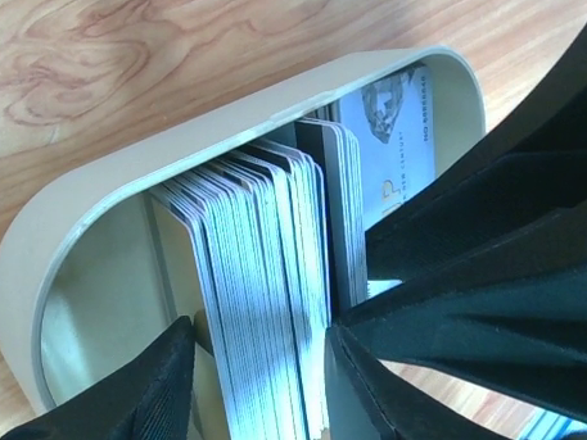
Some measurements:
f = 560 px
need to line the fingers up with the cream oval tray near (x=100, y=193), which way, left or right?
Answer:
left
In this image, how far are the gripper's fingertips from the credit cards near (x=258, y=231) (m)?
Answer:
0.028 m
How far in front of the tool tip does the cream oval tray near (x=100, y=193) sit along the tool axis, ignoring sideways offset (m)?
Answer:
0.008 m
